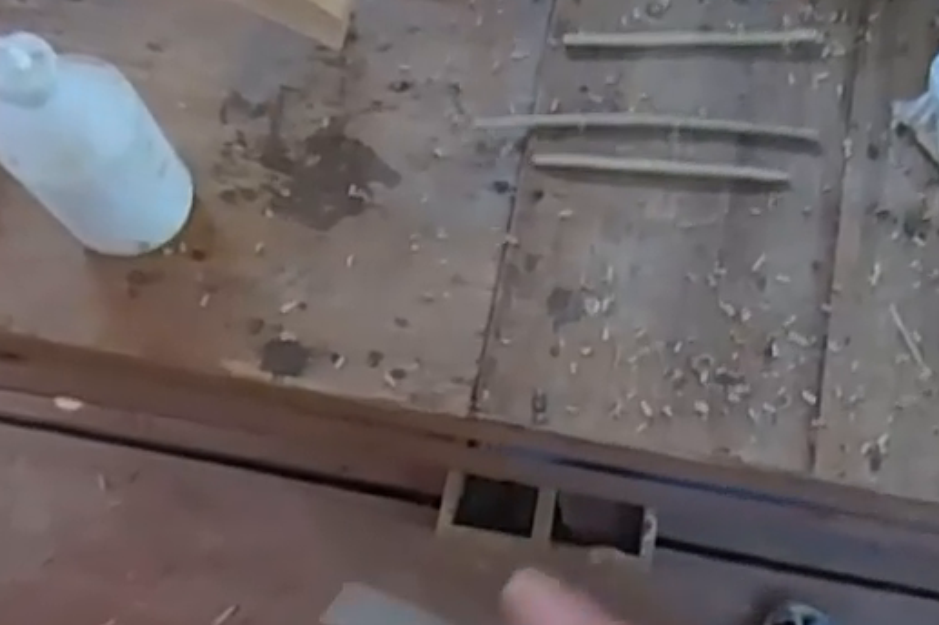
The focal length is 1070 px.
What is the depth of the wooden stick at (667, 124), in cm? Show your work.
Opposite edges: (475, 120), (815, 131)
Physical size ~ 21.1 cm
Size in pixels = sqrt((815 - 475)**2 + (131 - 120)**2) = 340 px
Depth = focal length * physical size / size in pixels = 1070 * 21.1 / 340 = 66.4 cm
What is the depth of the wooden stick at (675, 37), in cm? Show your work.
Opposite edges: (561, 40), (822, 37)
Physical size ~ 16.8 cm
Size in pixels = sqrt((822 - 561)**2 + (40 - 37)**2) = 261 px
Depth = focal length * physical size / size in pixels = 1070 * 16.8 / 261 = 68.9 cm
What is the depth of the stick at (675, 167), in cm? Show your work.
Opposite edges: (530, 158), (789, 177)
Physical size ~ 16.1 cm
Size in pixels = sqrt((789 - 530)**2 + (177 - 158)**2) = 260 px
Depth = focal length * physical size / size in pixels = 1070 * 16.1 / 260 = 66.3 cm
